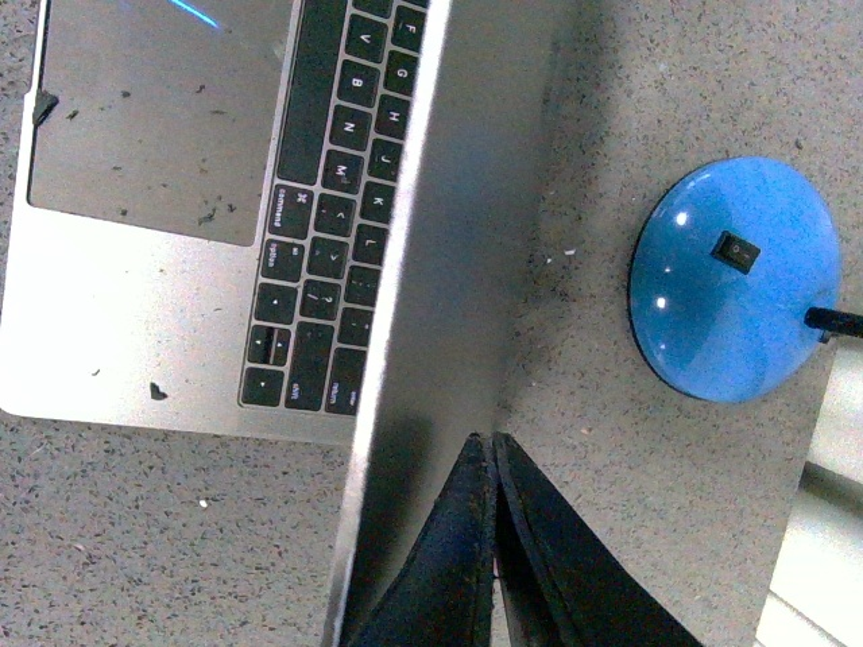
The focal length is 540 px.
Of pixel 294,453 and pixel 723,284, pixel 723,284 is higher.
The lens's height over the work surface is 0.25 m.
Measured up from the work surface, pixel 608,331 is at 0.00 m.
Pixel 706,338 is 0.02 m above the work surface.
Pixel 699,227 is 0.02 m above the work surface.
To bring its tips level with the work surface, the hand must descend 0.16 m.
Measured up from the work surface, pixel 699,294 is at 0.02 m.
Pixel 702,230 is 0.02 m above the work surface.
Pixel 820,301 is 0.03 m above the work surface.
